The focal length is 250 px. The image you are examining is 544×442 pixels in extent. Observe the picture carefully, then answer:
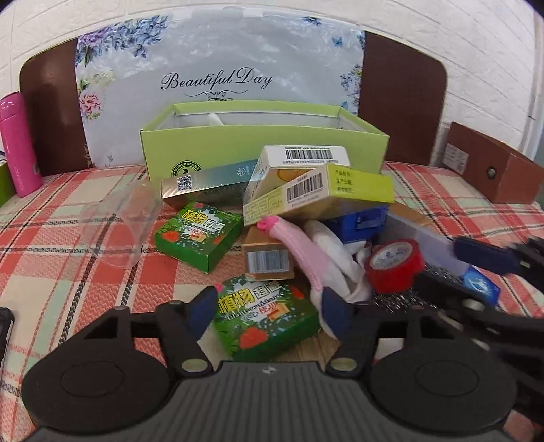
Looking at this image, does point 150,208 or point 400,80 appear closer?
point 150,208

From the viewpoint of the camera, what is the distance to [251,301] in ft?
0.477

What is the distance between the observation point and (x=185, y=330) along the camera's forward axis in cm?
7.8

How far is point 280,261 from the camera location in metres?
0.154

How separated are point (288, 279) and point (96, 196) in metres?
0.282

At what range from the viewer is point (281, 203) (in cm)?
16.5

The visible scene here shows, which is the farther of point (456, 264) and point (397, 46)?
point (397, 46)

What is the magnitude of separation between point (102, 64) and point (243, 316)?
41.4 cm

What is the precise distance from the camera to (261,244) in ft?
0.503

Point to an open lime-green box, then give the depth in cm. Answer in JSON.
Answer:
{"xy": [261, 136], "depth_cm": 23.9}

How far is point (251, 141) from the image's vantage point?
241 mm

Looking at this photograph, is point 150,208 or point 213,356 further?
point 150,208

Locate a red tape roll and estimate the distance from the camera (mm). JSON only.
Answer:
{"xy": [394, 265], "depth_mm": 162}

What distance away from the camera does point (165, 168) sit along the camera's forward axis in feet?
0.813

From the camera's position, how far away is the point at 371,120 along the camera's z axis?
1.292ft

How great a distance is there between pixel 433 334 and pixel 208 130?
23.8cm

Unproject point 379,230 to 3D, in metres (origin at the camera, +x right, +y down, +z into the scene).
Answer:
(0.107, 0.000, 0.227)

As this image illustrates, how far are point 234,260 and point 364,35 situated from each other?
401 mm

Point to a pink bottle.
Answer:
[17, 146]

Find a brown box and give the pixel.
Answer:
(493, 170)

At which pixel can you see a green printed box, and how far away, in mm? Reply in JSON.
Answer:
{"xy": [267, 316], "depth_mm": 136}

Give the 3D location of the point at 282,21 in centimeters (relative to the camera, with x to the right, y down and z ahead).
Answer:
(2.1, -31.1, 28.1)

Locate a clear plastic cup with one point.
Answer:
(119,224)
